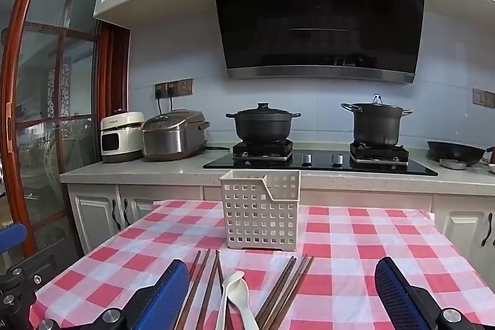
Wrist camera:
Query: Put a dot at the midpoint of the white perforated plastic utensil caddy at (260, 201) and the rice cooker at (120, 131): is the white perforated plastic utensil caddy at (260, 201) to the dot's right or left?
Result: right
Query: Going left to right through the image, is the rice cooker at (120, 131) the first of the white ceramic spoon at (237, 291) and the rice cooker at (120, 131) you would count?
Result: yes
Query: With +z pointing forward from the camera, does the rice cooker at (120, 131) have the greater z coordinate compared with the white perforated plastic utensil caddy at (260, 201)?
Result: yes
